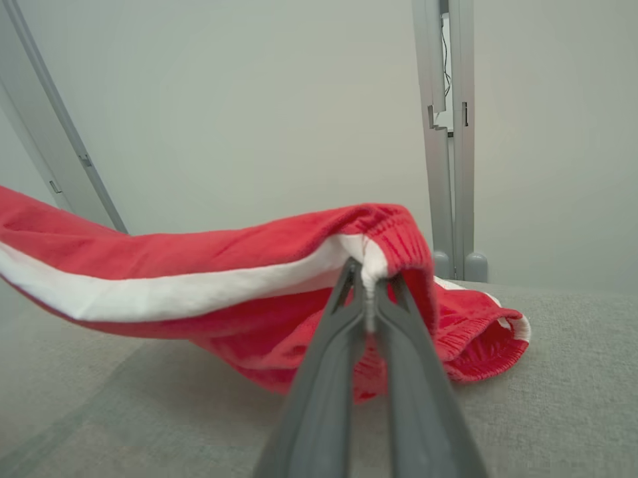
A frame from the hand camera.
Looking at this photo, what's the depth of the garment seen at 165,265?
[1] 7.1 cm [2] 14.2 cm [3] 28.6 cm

[2]

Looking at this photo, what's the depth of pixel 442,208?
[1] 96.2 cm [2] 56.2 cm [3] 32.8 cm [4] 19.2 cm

[2]

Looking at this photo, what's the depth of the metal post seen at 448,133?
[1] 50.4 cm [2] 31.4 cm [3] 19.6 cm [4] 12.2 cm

[1]

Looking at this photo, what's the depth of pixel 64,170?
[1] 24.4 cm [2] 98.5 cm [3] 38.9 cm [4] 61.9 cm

[2]

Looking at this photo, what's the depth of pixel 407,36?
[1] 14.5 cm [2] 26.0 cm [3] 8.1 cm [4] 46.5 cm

[4]

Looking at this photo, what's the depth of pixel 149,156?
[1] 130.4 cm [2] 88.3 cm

[2]

